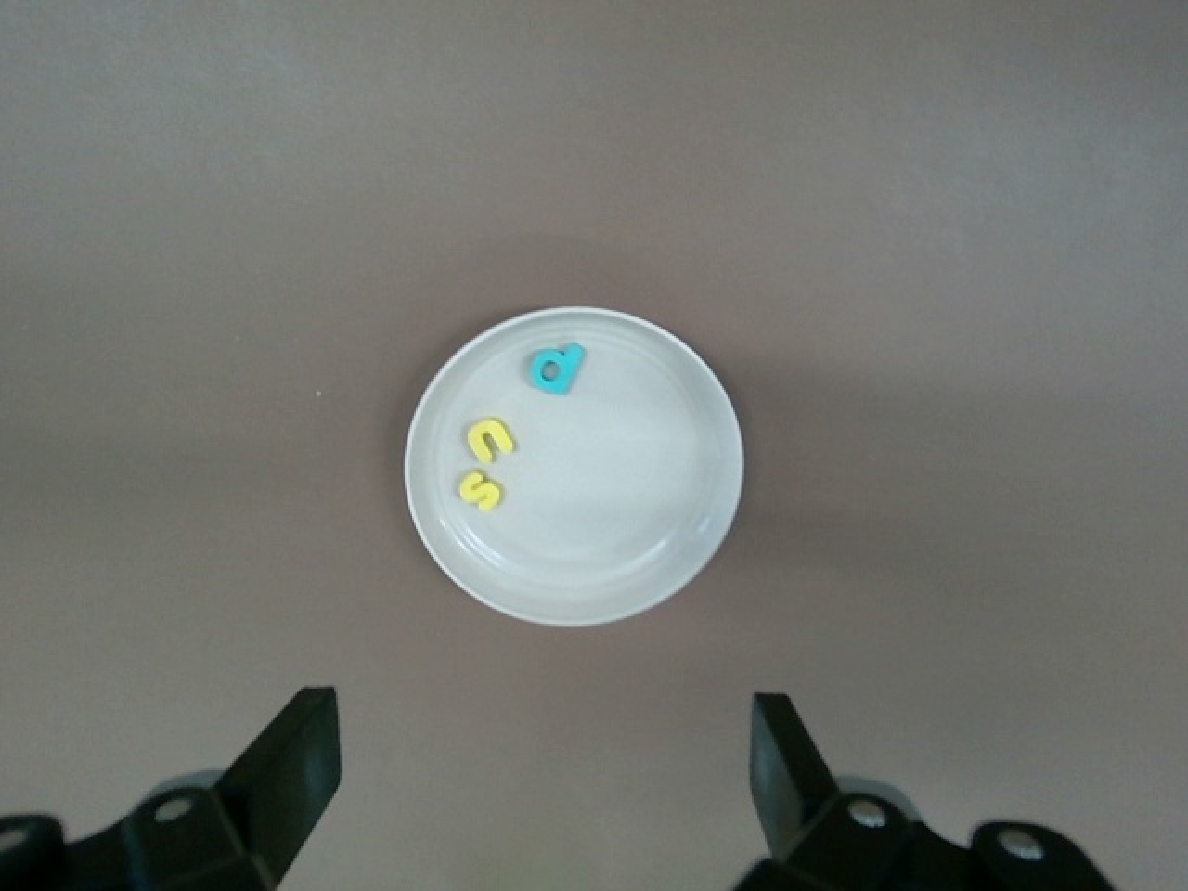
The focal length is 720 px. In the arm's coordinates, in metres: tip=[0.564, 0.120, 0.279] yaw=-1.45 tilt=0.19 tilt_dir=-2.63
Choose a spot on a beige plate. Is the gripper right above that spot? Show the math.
Beige plate: pixel (632, 511)
Going straight down, the gripper lands at: (541, 415)
Error right in the image ≈ 0.056 m
Error up in the image ≈ -0.065 m
Image right, in the arm's axes = (cos(yaw), sin(yaw)) = (cos(-1.45), sin(-1.45)) = (0.121, -0.993)
Image up, in the arm's axes = (-sin(yaw), cos(yaw)) = (0.993, 0.121)
Move = error right × image right + error up × image up = 0.056 × (0.121, -0.993) + (-0.065) × (0.993, 0.121) = (-0.058, -0.063) m
New position = tip + move = (0.564, 0.120) + (-0.058, -0.063) = (0.506, 0.057) m
Length of the move = √((-0.058)² + (-0.063)²) = 0.086 m
Lined up (within 0.02 m)? 0.086 ≥ 0.02, so no
